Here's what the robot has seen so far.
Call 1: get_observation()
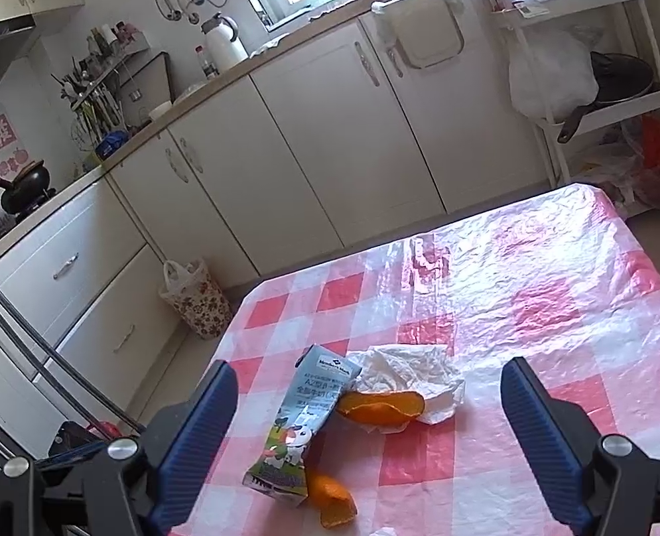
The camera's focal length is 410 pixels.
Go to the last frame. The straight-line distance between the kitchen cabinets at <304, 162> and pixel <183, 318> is 762 mm.
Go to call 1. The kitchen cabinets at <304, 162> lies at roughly 1270 mm from the camera.
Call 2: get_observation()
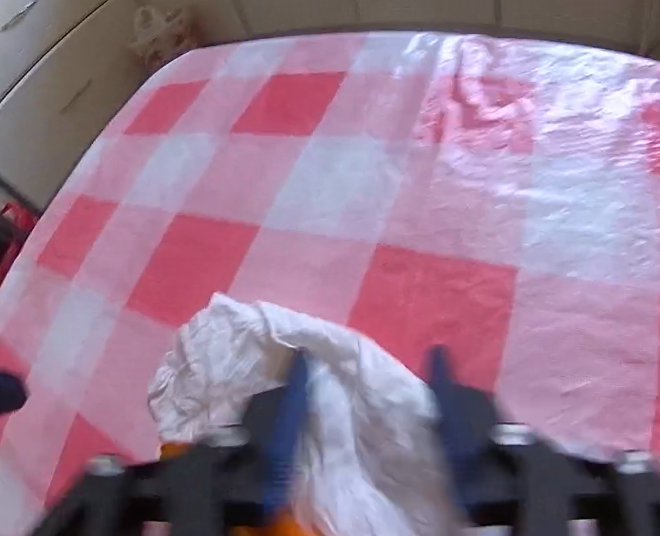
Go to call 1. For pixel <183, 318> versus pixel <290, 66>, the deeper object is pixel <183, 318>.
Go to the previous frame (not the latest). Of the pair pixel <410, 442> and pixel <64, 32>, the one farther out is pixel <64, 32>.
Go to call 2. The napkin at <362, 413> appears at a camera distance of 108 mm.
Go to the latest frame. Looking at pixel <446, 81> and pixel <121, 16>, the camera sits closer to pixel <446, 81>.
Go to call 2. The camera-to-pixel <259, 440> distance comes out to 82 mm.
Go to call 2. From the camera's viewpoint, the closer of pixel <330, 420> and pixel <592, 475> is pixel <592, 475>.
